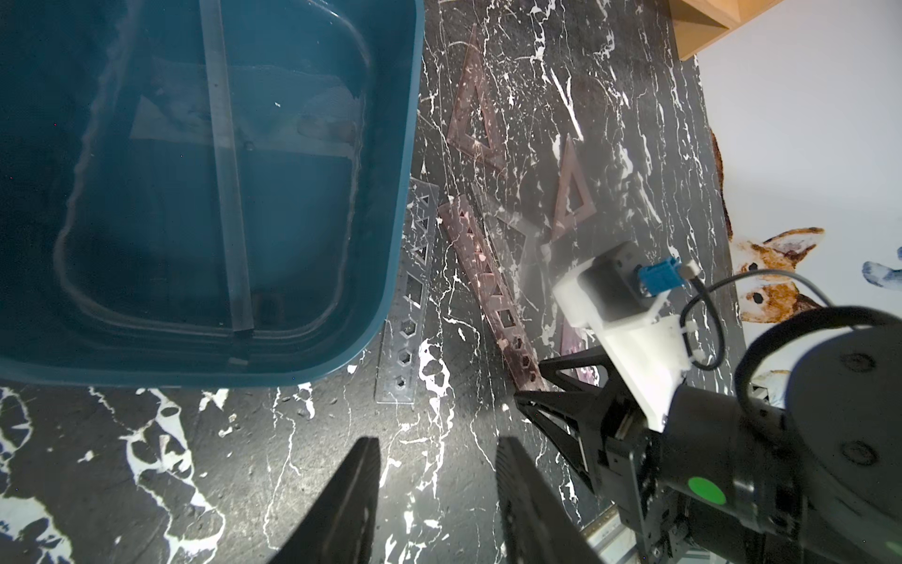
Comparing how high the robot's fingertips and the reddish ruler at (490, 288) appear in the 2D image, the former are lower.
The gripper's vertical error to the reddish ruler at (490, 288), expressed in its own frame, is 5 centimeters down.
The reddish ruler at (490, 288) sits 19 centimeters from the gripper's fingertips.
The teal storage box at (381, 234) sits 12 centimeters from the gripper's fingertips.
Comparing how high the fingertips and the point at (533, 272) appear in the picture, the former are lower.
